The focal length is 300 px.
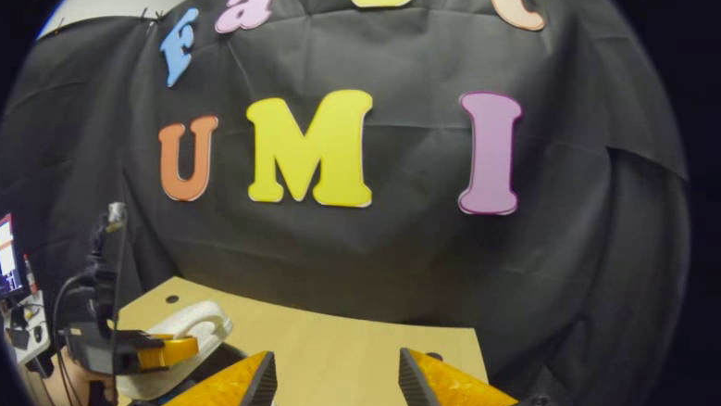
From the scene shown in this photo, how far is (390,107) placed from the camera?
2.299ft

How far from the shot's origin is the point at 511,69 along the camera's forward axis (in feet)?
2.022

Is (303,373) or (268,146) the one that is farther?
(268,146)

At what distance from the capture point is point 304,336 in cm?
72.5

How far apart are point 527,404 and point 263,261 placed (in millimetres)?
869

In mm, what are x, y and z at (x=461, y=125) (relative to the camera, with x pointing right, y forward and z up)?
(235, 668, 211)

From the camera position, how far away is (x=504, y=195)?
670 millimetres

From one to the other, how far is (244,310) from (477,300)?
68.9 cm

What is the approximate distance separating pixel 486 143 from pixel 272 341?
772mm

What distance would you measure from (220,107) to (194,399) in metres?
0.954

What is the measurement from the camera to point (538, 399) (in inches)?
2.69

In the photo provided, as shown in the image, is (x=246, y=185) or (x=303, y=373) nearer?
(x=303, y=373)

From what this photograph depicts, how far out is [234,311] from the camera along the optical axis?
82.1 centimetres

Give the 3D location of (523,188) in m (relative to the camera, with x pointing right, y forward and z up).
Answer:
(0.395, 0.667, 0.055)

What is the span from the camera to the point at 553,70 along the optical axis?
1.935 feet

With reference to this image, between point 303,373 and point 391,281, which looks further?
point 391,281

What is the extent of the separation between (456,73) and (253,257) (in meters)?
0.803

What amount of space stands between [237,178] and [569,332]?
1.143 meters

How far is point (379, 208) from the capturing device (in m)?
0.741

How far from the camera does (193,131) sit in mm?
870

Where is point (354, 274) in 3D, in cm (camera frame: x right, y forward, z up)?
(-1.3, 78.9, -21.4)
